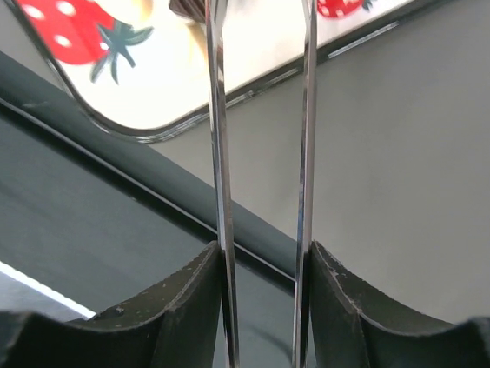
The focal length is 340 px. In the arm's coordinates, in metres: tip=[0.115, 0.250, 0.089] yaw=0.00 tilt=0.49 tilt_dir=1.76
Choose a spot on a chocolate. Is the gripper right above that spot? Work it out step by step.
Chocolate: pixel (188, 3)
Where the gripper would land: (279, 184)
Gap right in the picture ≈ -0.047 m
Gap up in the picture ≈ 0.102 m
Picture right, in the arm's axes = (cos(yaw), sin(yaw)) = (cos(0.00), sin(0.00)) = (1.000, 0.000)
Picture up, in the arm's axes = (-sin(yaw), cos(yaw)) = (0.000, 1.000)
Move = gap right × picture right + gap up × picture up = -0.047 × (1.000, 0.000) + 0.102 × (0.000, 1.000) = (-0.047, 0.102) m
Goal = tip + move = (0.115, 0.250) + (-0.047, 0.102) = (0.068, 0.352) m
Distance to move = √((-0.047)² + 0.102²) = 0.112 m
Lined up (within 0.02 m)? 0.112 ≥ 0.02, so no
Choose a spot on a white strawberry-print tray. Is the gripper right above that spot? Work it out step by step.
White strawberry-print tray: pixel (145, 89)
Where the gripper would land: (279, 184)
Gap right in the picture ≈ -0.079 m
Gap up in the picture ≈ 0.059 m
Picture right, in the arm's axes = (cos(yaw), sin(yaw)) = (cos(0.00), sin(0.00)) = (1.000, 0.000)
Picture up, in the arm's axes = (-sin(yaw), cos(yaw)) = (0.000, 1.000)
Move = gap right × picture right + gap up × picture up = -0.079 × (1.000, 0.000) + 0.059 × (0.000, 1.000) = (-0.079, 0.059) m
Goal = tip + move = (0.115, 0.250) + (-0.079, 0.059) = (0.036, 0.309) m
Distance to move = √((-0.079)² + 0.059²) = 0.099 m
Lined up (within 0.02 m)? 0.099 ≥ 0.02, so no
